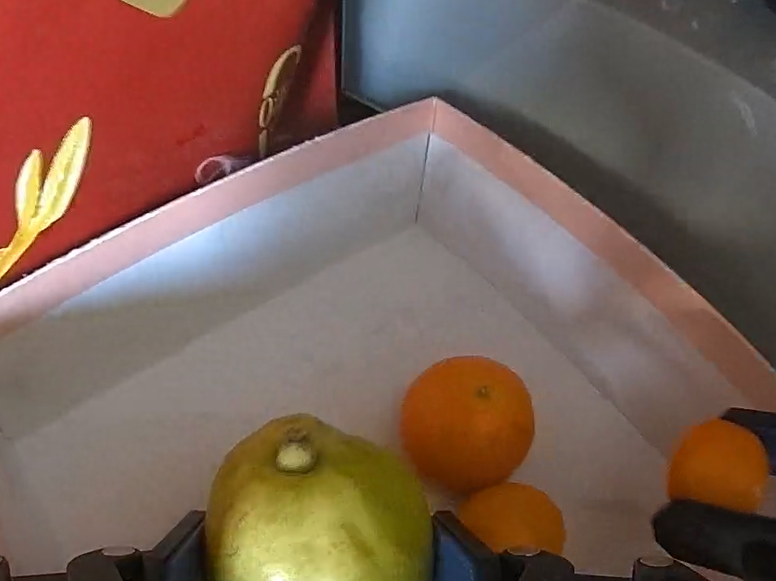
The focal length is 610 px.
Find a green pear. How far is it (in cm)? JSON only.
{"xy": [316, 520], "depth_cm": 11.2}
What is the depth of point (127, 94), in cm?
14.6
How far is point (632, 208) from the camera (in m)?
0.190
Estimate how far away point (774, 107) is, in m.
0.125
